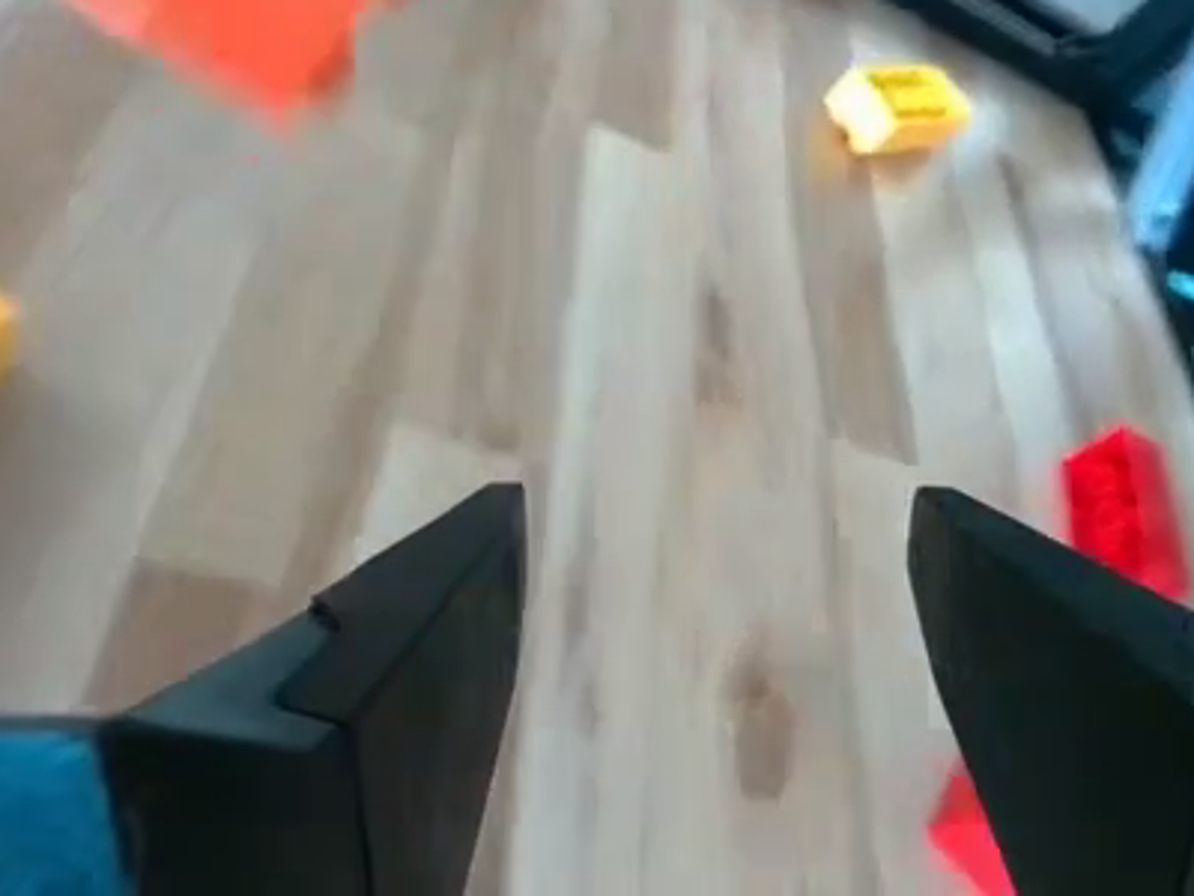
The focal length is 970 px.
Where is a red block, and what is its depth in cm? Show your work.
Position in the image: (1123, 527)
Edges: (1068, 533), (1170, 509)
Size in the image = √((1170 − 1068)² + (533 − 509)²) = 105 px
Real size ≈ 3.4 cm
Distance from the camera = focal length × real size ÷ size in the image = 970 × 3.4 ÷ 105 = 31.4 cm
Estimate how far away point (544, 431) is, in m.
0.260
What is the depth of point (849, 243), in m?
0.379
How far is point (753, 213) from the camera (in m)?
0.359
